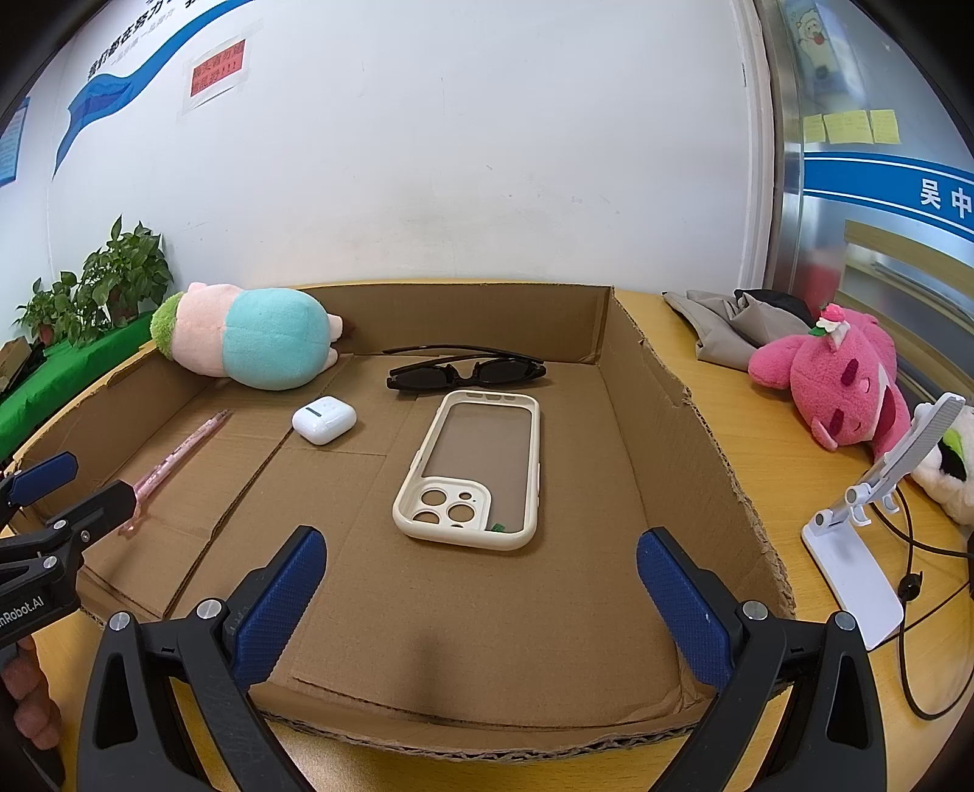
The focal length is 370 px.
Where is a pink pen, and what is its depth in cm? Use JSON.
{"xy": [177, 459], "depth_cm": 21.0}
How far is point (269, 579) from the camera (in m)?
0.075
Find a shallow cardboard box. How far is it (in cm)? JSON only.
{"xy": [688, 426], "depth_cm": 14.9}
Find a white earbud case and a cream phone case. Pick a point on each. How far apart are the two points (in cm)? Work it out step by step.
White earbud case: pixel (323, 420), depth ~ 23.5 cm
Cream phone case: pixel (475, 469), depth ~ 21.7 cm
Gap in the image plane ~ 10.7 cm
Depth gap = 23.5 - 21.7 = 1.8 cm
Total distance = sqrt(gap in the image plane**2 + depth gap**2) = sqrt(10.7**2 + 1.8**2) = 10.9 cm
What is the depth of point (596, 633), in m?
0.129
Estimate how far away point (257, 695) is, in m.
0.094
